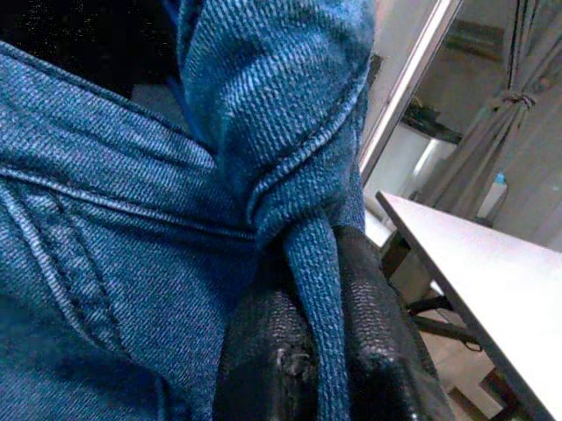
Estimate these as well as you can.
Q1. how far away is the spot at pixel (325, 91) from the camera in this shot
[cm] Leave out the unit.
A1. 6.5

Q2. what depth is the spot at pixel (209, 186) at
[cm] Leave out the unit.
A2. 9.7

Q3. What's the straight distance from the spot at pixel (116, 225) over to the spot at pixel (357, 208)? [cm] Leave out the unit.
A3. 6.2

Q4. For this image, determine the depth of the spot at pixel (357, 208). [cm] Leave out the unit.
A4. 9.9

